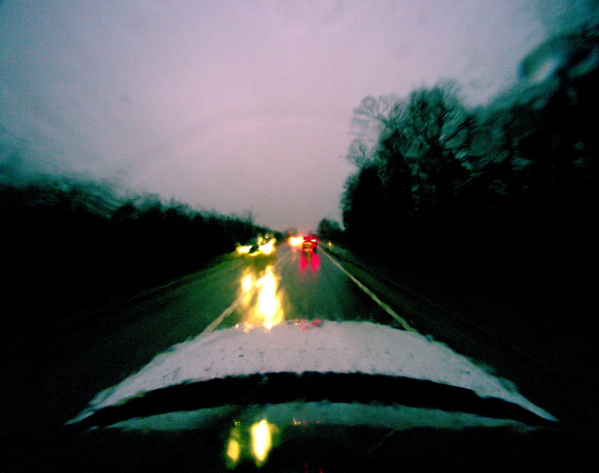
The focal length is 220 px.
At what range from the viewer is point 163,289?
7784 mm

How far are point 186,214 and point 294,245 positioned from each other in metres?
9.67

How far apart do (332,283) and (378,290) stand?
1445 mm

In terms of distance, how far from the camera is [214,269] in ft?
40.2

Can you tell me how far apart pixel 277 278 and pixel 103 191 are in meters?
23.7

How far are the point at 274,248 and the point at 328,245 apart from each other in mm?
8108

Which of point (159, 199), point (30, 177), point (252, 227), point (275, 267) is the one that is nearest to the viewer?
point (275, 267)

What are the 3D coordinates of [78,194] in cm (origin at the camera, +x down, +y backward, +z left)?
(-356, -1995, 2007)

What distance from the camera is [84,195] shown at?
18.9 metres

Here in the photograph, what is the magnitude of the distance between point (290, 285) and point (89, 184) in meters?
23.4

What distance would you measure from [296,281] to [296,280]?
73 millimetres

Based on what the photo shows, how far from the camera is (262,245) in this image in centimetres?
1567

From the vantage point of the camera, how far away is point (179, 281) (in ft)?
28.9

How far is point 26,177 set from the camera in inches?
637

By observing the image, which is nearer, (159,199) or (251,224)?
(159,199)

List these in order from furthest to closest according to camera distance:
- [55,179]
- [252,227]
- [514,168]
[252,227], [55,179], [514,168]

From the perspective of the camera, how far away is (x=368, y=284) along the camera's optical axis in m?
7.07

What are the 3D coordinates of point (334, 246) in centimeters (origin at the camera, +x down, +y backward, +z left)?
(110, -2264, -307)

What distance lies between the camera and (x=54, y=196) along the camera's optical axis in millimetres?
8657

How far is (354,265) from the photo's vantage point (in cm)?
1217

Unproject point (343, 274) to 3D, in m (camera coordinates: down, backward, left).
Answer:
(1.54, -8.87, -1.59)

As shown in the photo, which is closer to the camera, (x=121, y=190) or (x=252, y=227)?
(x=121, y=190)

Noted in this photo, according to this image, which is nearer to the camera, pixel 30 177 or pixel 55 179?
pixel 30 177
